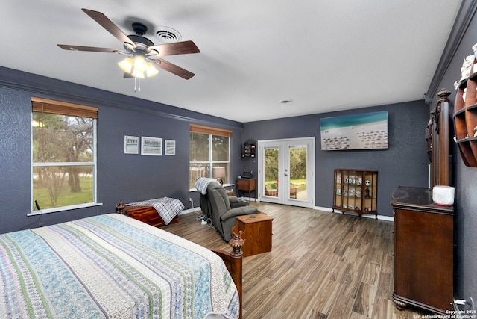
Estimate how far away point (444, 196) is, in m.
1.775
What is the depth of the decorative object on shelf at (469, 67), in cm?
120.8
